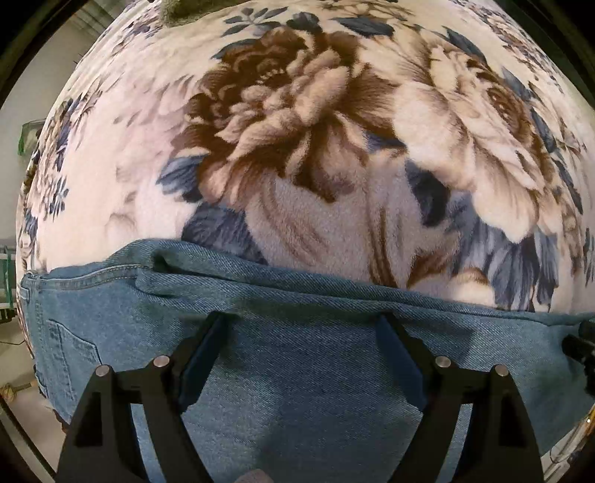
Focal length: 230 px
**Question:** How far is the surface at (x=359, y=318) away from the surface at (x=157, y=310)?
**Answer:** About 11 cm.

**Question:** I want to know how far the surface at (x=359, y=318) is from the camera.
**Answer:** About 10 cm.

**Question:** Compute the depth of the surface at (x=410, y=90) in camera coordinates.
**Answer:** About 10 cm.

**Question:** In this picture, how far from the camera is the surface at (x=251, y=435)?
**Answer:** About 11 cm.

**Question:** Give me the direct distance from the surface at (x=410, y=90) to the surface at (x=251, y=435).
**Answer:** About 23 cm.

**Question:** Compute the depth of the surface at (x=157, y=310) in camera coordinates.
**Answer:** About 11 cm.

